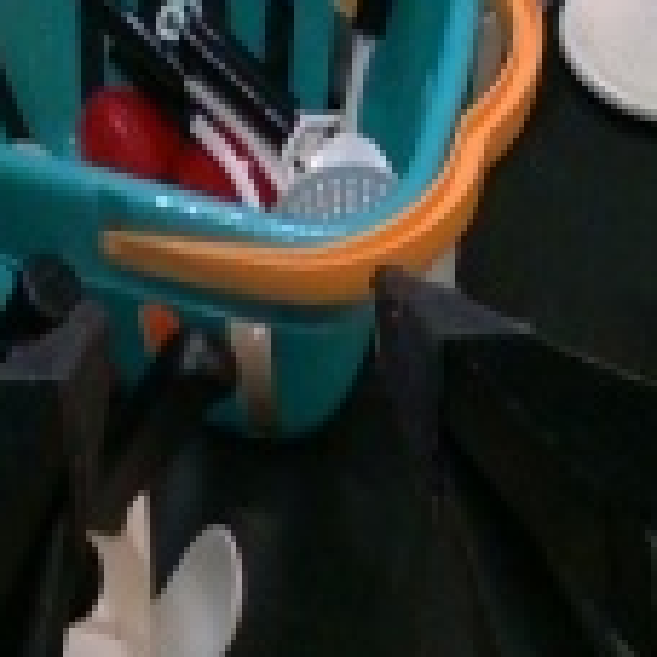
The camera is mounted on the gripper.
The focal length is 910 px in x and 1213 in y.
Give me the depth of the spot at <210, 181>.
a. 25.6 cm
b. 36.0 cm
b
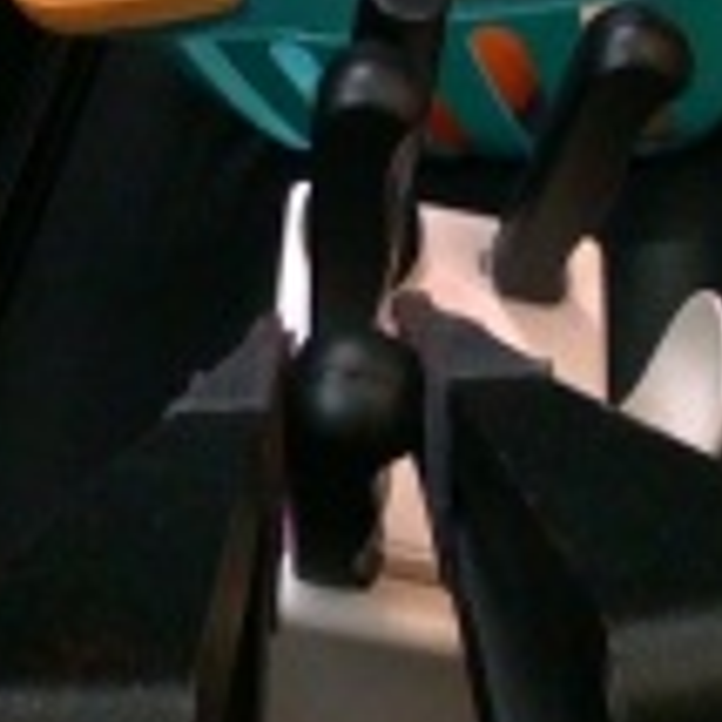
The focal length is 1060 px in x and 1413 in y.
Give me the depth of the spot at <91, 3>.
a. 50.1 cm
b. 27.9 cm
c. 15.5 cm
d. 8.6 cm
b
